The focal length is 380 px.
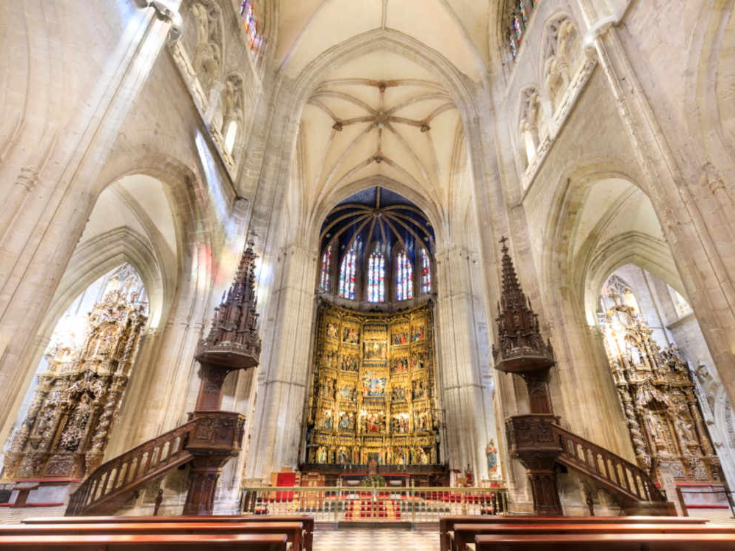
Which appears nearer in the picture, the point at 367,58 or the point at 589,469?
the point at 589,469

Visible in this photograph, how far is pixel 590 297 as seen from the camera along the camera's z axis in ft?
38.8

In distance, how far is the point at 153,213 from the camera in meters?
11.1

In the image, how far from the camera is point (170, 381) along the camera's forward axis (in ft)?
27.3

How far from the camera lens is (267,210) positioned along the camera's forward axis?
10504mm

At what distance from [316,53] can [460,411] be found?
49.8 feet

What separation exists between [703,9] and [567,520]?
21.0ft

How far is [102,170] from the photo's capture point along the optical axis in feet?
16.8

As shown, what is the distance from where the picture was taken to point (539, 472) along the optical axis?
684cm

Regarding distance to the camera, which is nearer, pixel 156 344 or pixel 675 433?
pixel 156 344

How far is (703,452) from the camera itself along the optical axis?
12803 mm

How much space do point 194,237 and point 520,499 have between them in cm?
916

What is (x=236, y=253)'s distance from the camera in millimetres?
9548

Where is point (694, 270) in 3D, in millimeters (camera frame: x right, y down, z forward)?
(3854, -56, 4327)

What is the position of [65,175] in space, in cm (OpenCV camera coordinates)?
(-347, -116, 456)

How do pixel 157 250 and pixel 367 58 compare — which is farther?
pixel 367 58

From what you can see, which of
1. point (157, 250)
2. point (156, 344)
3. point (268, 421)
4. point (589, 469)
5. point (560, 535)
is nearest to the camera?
point (560, 535)

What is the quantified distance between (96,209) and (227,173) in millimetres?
5180

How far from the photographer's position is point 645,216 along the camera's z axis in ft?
37.7

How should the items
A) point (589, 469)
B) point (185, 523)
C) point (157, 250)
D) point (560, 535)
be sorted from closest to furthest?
point (560, 535) → point (185, 523) → point (589, 469) → point (157, 250)

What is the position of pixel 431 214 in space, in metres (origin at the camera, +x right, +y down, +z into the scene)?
(3.48, -3.29, 20.35)

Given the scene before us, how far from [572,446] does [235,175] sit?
10.0m

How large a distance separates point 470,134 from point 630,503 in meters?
10.7
